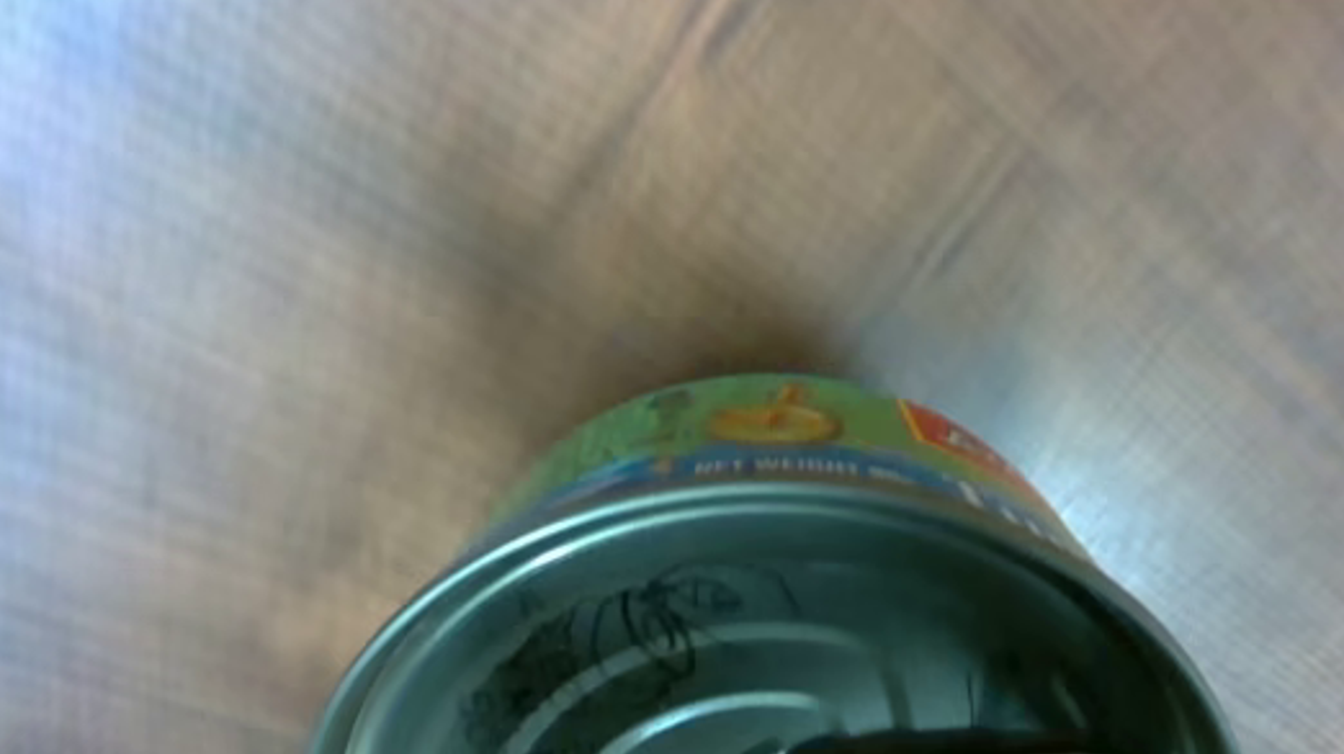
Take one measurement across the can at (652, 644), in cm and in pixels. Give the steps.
Real size ≈ 5.6 cm
Endpoints: (369, 644), (1172, 644)
Size in pixels = 1172 − 369 = 803 px
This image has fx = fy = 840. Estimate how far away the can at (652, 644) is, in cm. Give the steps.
Distance from the camera = focal length × real size / size in pixels = 840 × 5.6 / 803 = 5.9 cm
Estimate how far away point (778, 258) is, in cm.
9.4
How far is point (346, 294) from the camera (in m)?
0.081
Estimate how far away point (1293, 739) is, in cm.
16.3
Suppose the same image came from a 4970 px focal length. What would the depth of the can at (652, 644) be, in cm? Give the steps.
Distance from the camera = focal length × real size / size in pixels = 4970 × 5.6 / 803 = 34.7 cm
